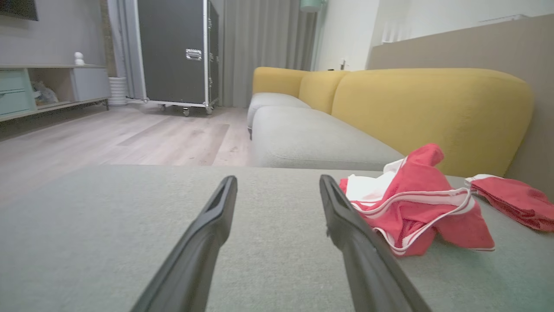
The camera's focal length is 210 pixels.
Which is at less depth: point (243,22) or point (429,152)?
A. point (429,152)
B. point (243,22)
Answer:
A
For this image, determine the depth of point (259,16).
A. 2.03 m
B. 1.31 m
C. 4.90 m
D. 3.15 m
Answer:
D
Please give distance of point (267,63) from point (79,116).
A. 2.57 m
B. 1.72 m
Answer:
A
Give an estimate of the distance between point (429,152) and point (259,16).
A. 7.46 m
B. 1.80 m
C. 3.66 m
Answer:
C
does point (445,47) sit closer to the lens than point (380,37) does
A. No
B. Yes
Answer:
B
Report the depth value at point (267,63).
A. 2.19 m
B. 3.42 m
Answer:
B
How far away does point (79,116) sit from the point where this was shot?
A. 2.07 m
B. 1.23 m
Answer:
A
